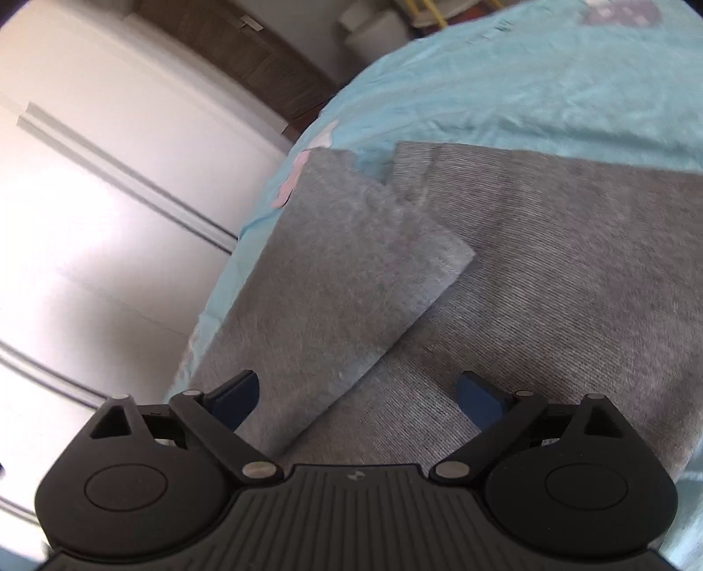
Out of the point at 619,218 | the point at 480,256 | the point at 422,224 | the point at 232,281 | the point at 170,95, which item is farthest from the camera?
the point at 170,95

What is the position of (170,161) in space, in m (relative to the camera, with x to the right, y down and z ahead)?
(-0.664, -0.505, 0.989)

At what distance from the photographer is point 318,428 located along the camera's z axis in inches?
7.61

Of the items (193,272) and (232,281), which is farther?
(193,272)

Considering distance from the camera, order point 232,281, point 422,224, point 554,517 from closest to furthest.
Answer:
point 554,517 < point 422,224 < point 232,281

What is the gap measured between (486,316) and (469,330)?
11 millimetres

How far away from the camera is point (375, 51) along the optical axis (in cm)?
126.0

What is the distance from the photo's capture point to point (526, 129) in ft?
0.559

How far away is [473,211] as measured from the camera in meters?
0.177

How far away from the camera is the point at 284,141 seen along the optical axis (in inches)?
48.62

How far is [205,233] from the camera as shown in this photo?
1.145m

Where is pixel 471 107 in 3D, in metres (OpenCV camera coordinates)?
(0.094, -0.151, 0.214)

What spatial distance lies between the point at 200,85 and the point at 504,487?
1389 mm

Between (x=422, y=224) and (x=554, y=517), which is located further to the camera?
(x=422, y=224)

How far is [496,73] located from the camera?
8.53 inches

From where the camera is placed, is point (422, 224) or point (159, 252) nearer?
point (422, 224)

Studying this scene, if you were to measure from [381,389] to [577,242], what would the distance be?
0.416ft

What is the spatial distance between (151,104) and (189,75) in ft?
0.608

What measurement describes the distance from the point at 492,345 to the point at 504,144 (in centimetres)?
13.8

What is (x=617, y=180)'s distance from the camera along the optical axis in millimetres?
117

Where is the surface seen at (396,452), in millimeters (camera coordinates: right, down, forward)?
(22, 75, 147)

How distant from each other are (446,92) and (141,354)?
131.2 centimetres

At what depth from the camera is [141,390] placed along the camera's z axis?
3.656ft
